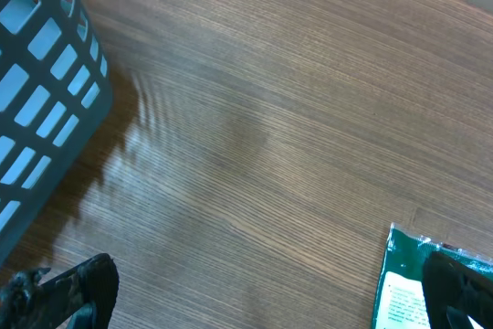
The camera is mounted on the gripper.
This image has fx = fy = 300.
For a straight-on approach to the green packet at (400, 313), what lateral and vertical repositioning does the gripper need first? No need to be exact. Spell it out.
eleven centimetres right, then sixteen centimetres down
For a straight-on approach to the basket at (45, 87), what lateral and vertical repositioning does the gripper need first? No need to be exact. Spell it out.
fourteen centimetres left, then three centimetres up
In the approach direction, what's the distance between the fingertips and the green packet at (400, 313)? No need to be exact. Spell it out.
ten centimetres
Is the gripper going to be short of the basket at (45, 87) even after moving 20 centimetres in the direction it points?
no
